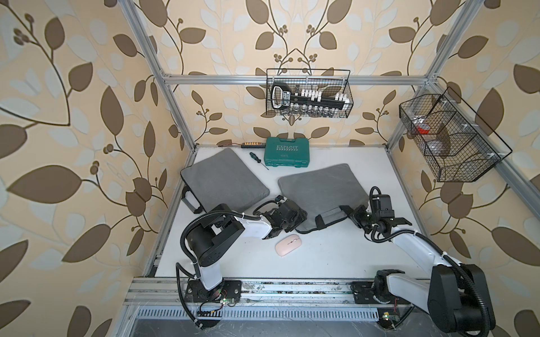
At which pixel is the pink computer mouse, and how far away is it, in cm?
(288, 243), 85.2 cm
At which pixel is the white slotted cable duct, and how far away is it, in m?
(225, 314), 0.714 m
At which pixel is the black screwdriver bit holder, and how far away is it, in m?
(245, 144), 1.224 m
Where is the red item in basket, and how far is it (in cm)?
(421, 131), 83.6 cm
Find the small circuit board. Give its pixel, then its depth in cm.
(386, 315), 71.2 cm
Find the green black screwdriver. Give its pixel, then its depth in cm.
(252, 154), 117.6 cm
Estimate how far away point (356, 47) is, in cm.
85.1
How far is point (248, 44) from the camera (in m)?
0.841
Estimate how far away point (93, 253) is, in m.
0.616
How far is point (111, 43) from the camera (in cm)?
69.4
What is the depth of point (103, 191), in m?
0.649
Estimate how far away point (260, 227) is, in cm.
60.8
